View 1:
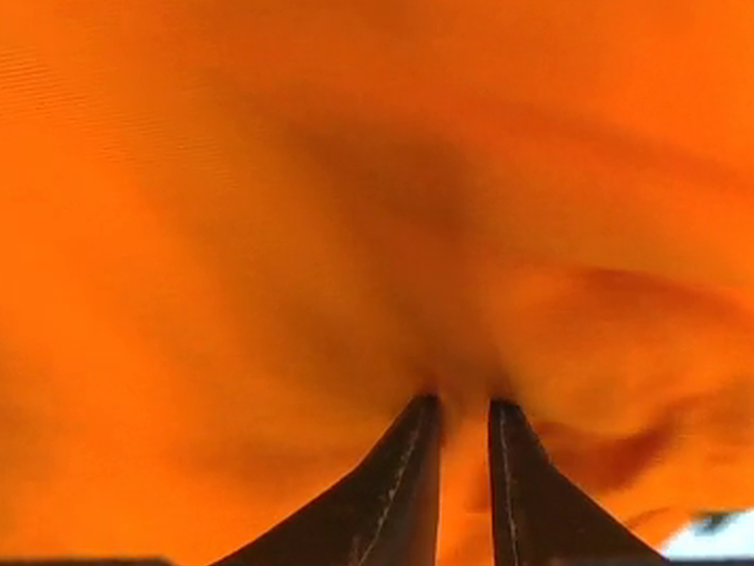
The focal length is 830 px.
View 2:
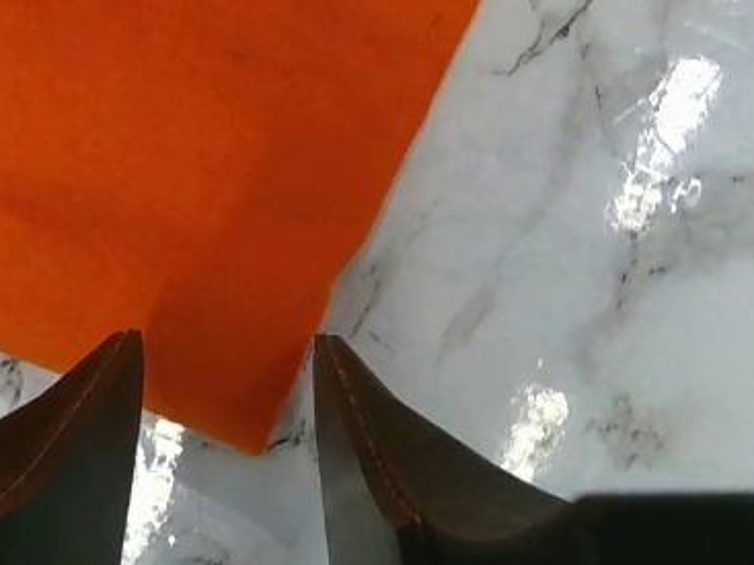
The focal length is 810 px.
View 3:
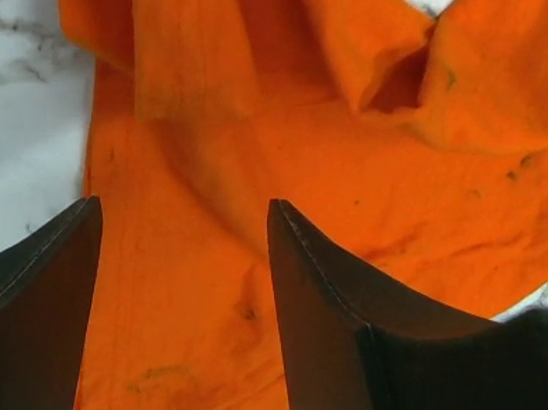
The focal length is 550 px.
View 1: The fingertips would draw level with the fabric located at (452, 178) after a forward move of 10 mm.
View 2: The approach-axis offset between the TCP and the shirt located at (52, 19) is 70 mm.
